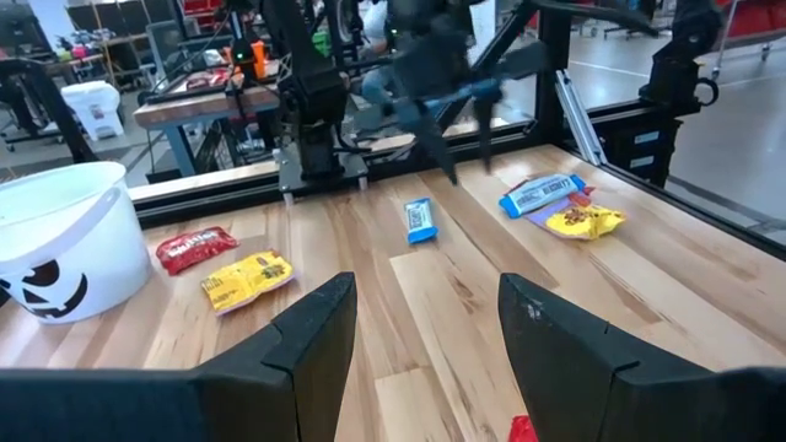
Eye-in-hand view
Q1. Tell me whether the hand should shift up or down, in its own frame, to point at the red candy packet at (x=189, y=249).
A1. Down

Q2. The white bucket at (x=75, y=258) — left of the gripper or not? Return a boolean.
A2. True

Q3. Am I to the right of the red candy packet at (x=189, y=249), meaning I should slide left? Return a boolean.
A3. True

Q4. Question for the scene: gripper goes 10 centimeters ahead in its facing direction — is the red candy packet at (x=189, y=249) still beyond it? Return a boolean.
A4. True

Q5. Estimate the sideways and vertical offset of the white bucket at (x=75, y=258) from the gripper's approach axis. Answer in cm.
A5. 29.9 centimeters left / 9.4 centimeters down

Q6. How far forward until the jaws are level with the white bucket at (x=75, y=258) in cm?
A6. 22.4 centimeters

